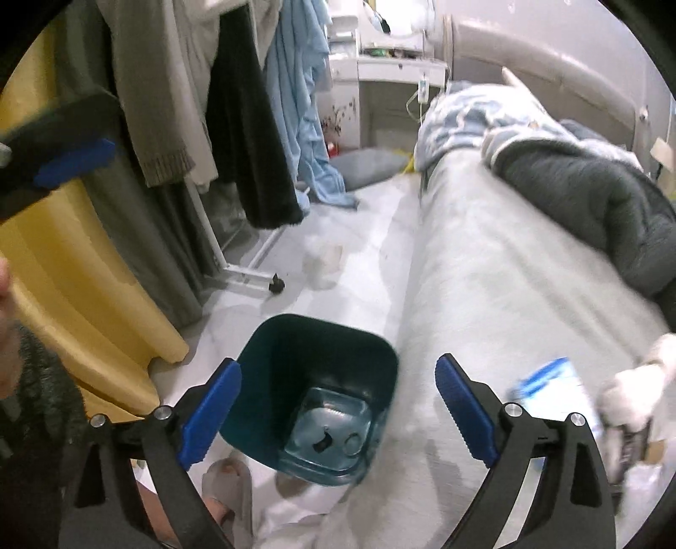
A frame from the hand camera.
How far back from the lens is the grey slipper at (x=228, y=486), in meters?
I'd say 0.397 m.

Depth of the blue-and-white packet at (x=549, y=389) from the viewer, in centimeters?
It's about 12.6 cm away.

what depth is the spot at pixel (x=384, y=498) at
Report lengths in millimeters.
I'd estimate 140 mm.

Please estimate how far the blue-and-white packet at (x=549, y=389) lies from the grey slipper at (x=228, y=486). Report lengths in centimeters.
~59.1 cm

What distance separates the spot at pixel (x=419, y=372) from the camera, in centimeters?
Estimated at 22.0 cm.

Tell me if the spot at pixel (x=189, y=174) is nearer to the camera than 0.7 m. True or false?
true

